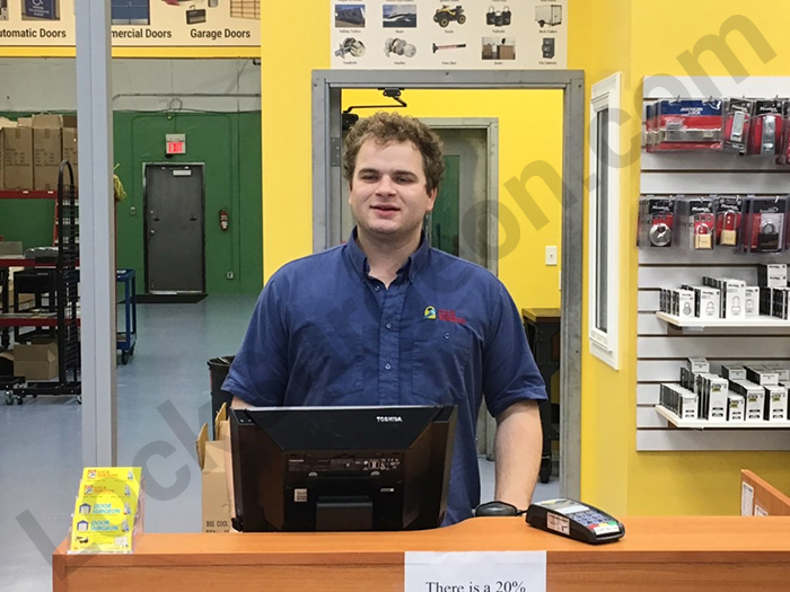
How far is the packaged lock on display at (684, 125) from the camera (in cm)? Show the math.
Opposite edges: (654, 124), (722, 124)
Physical span ≈ 28.4 cm
Span in pixels = 722 - 654 = 68 px
Focal length ≈ 1000 px
Distance from the camera = focal length · physical span / span in pixels = 1000 · 28.4 / 68 = 417.6 cm
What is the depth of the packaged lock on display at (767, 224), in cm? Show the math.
Opposite edges: (764, 195), (764, 253)
Physical span ≈ 24.2 cm
Span in pixels = 253 - 195 = 58 px
Distance from the camera = focal length · physical span / span in pixels = 1000 · 24.2 / 58 = 417.2 cm
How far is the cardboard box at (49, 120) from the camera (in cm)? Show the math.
Opposite edges: (31, 120), (62, 120)
Physical span ≈ 29.4 cm
Span in pixels = 62 - 31 = 31 px
Distance from the camera = focal length · physical span / span in pixels = 1000 · 29.4 / 31 = 948.4 cm
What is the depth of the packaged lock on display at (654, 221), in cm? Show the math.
Opposite edges: (657, 196), (657, 247)
Physical span ≈ 22.1 cm
Span in pixels = 247 - 196 = 51 px
Distance from the camera = focal length · physical span / span in pixels = 1000 · 22.1 / 51 = 433.3 cm
